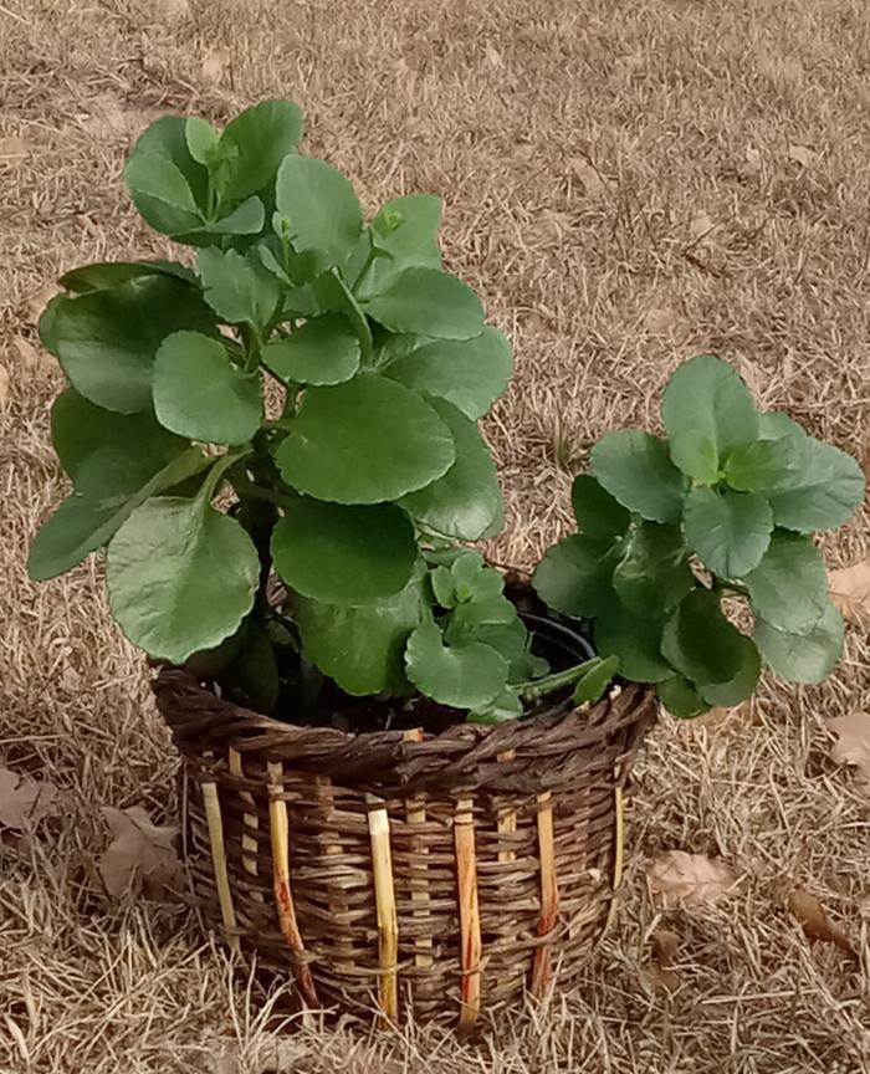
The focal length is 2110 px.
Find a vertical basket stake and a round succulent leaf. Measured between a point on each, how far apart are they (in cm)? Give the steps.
Vertical basket stake: pixel (283, 880), depth ≈ 104.4 cm
Round succulent leaf: pixel (96, 520), depth ≈ 98.4 cm
Offset across the image ≈ 19.7 cm
Depth offset = 104.4 − 98.4 = 6.0 cm
Straight-line distance = √(offset across the image² + depth offset²) = √(19.7² + 6.0²) = 20.6 cm
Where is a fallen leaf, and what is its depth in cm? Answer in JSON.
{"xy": [139, 854], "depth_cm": 122.0}
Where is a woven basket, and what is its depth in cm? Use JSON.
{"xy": [408, 848], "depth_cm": 102.9}
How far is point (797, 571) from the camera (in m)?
1.017
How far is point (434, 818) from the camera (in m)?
1.022
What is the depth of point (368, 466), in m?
0.943
